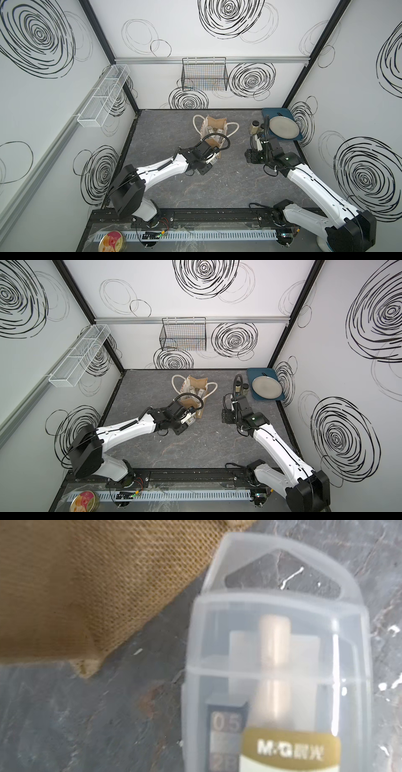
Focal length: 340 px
distance pixel (271,550) to pixel (108,550) (cm) ... 8
pixel (108,550) distance from lens (cm) ... 16
pixel (7,750) depth (cm) ... 22
pixel (377,621) depth from viewpoint (cm) ... 16
pixel (178,582) distance from lens (cm) ... 18
pixel (124,751) camera depth (cm) ... 20
pixel (271,550) observed depth (cm) ... 17
